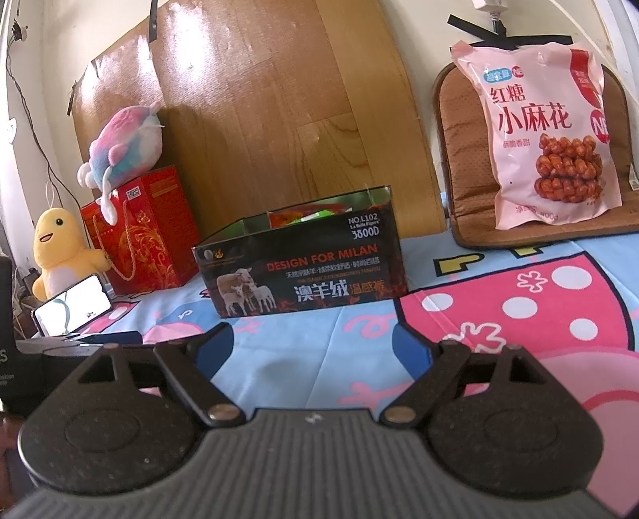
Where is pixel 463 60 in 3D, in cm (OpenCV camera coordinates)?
(18.3, -23.4, 26.6)

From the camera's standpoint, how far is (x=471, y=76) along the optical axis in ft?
0.887

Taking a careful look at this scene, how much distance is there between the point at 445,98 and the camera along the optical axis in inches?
13.45

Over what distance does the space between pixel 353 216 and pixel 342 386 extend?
0.132 meters

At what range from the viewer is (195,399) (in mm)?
60

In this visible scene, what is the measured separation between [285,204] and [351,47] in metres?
0.271

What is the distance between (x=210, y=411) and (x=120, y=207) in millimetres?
500

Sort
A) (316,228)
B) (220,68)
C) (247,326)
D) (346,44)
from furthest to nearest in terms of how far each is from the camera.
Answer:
1. (220,68)
2. (346,44)
3. (247,326)
4. (316,228)

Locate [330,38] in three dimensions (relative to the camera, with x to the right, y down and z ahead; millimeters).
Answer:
(27, -306, 339)

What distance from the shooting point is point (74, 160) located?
0.593 meters

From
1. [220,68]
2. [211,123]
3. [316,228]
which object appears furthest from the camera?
[211,123]

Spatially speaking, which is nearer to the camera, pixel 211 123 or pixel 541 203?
pixel 541 203

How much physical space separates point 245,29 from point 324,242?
380mm

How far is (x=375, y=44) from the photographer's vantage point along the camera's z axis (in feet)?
1.073

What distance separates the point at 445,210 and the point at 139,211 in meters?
0.484

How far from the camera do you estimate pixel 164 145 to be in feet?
1.640

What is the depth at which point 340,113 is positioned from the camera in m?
0.391

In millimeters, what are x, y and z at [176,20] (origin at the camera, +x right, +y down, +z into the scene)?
(-251, -437, 381)

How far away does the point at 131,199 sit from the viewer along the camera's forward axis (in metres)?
0.423

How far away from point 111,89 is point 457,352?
73.9 centimetres

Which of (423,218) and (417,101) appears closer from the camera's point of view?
(417,101)

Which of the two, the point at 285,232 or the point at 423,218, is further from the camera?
the point at 423,218

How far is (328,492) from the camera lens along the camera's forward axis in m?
0.036
